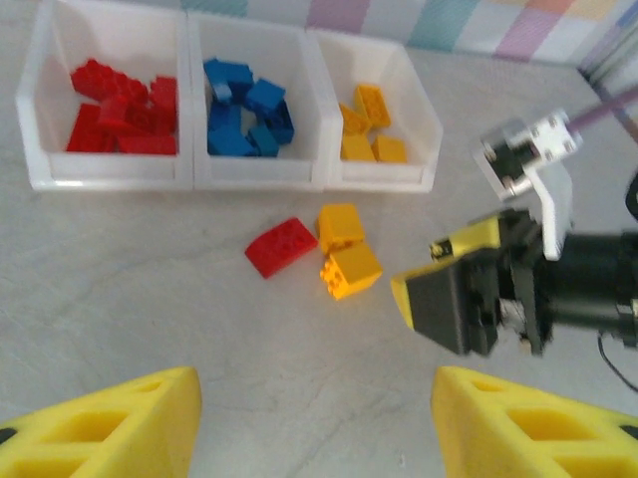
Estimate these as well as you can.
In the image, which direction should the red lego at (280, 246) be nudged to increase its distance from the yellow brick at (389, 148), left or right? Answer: left
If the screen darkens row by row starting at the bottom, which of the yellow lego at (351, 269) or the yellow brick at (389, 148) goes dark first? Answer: the yellow lego
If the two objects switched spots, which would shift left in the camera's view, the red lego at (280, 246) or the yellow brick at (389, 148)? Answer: the yellow brick
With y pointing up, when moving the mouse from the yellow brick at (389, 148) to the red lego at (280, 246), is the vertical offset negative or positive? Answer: negative
